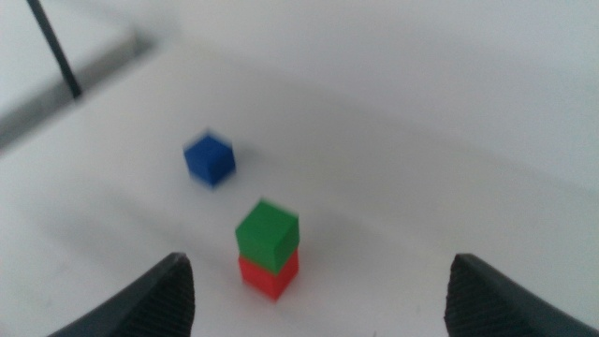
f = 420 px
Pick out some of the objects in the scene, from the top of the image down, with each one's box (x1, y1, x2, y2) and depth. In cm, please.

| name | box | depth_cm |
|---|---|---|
| blue cube | [184, 132, 236, 188] | 59.2 |
| green cube | [236, 199, 300, 275] | 43.8 |
| red cube | [239, 249, 299, 300] | 47.8 |

